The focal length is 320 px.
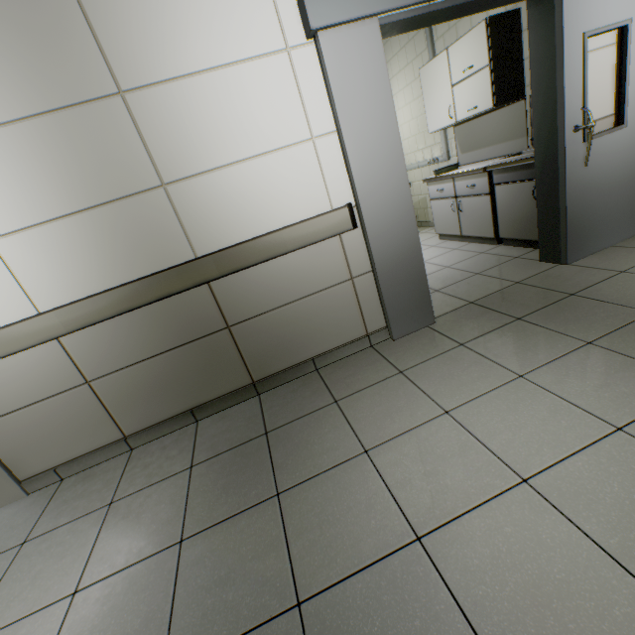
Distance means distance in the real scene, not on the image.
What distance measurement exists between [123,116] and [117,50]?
32 cm

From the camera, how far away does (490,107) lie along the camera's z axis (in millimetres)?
3473

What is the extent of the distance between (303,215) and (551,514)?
2.03 m

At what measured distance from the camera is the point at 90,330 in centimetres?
208

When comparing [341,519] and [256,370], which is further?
[256,370]

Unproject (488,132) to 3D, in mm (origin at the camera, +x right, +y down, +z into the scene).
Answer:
(2209, -2388, 4098)

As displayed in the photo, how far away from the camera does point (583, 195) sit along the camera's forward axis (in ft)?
8.94

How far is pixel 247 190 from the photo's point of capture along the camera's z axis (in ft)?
6.86

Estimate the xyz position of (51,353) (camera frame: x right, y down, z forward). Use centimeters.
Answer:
(-173, 23, 206)

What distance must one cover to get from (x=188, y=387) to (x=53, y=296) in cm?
102

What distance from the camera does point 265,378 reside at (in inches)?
99.0

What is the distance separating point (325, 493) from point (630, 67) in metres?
3.82

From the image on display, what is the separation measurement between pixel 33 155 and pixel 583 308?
358 centimetres

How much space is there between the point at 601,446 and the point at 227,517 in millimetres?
1718

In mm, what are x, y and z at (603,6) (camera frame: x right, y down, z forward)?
(2062, -2241, 2287)

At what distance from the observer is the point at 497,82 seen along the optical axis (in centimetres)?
337

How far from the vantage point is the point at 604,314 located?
2113mm

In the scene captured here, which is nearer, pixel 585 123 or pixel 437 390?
pixel 437 390

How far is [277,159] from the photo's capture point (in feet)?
6.84

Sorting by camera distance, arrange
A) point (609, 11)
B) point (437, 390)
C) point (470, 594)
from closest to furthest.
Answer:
point (470, 594), point (437, 390), point (609, 11)

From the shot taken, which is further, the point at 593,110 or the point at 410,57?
the point at 410,57

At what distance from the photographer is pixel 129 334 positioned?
2.15m

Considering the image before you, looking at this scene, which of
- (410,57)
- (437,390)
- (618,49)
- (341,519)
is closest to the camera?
(341,519)
